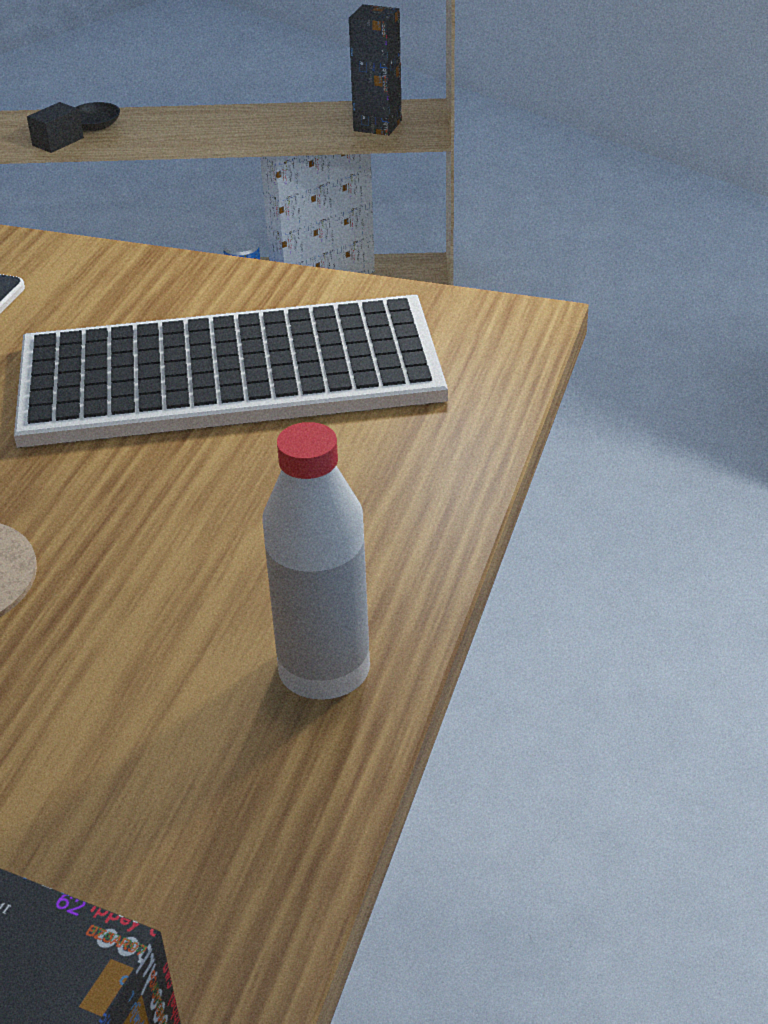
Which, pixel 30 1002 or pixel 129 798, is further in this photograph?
pixel 129 798

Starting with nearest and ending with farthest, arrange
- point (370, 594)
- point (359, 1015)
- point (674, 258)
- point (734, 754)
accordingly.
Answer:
point (370, 594)
point (359, 1015)
point (734, 754)
point (674, 258)

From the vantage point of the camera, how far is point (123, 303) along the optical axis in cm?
112.0

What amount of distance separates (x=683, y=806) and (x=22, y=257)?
104.7 centimetres

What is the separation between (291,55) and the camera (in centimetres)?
363.2

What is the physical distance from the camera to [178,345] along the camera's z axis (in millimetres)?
1040

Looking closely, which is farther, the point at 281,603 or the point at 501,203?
the point at 501,203

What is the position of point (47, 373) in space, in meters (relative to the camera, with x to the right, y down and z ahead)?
(-0.242, -0.099, 1.016)

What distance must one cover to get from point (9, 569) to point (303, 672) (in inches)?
8.53

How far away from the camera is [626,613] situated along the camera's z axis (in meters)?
2.010

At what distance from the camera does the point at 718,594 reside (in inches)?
80.13

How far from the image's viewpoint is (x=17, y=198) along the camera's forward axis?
3054 mm

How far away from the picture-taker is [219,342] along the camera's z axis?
1.043 metres

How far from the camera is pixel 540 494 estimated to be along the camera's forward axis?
222.3cm

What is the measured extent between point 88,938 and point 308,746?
8.27 inches

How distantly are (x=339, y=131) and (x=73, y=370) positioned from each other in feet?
5.270

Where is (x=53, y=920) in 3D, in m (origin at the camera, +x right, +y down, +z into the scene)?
(-0.135, 0.167, 0.578)

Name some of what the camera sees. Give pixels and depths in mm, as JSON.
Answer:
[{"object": "bottle", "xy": [316, 568], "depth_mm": 724}]
